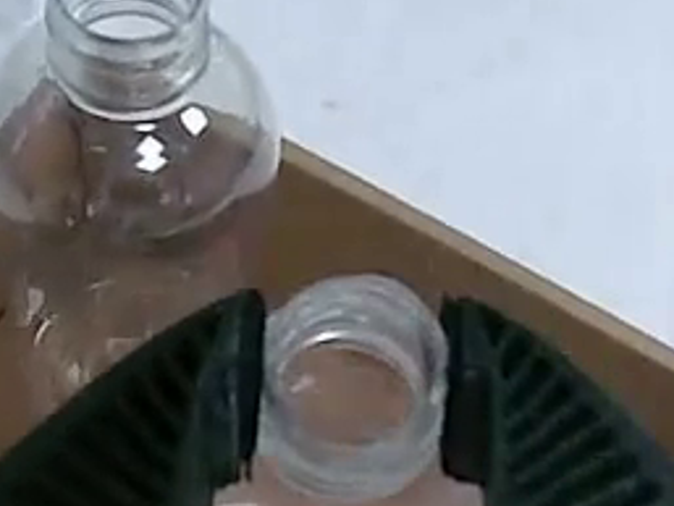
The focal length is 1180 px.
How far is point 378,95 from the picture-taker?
0.972 ft

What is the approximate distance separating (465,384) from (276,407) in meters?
0.02

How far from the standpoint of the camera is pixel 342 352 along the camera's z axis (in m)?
0.15

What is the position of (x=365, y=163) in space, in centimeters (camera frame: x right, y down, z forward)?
(0.7, -2.2, 28.4)

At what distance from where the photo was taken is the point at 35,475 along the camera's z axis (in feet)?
0.34

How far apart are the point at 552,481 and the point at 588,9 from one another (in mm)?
238

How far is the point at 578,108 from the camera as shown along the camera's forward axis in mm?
304

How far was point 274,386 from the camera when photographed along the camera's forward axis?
0.14 meters

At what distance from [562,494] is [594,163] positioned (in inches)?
7.79

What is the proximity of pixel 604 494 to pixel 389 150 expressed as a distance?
187 millimetres

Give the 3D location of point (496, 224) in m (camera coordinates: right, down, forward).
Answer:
(0.038, -0.007, 0.279)

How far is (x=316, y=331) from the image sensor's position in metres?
0.15

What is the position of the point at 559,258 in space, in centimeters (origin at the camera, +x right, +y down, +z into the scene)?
(5.3, 0.1, 27.6)

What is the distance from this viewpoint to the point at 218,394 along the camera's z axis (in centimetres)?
12.4

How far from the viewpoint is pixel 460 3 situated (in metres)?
0.32

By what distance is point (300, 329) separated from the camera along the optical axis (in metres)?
0.15
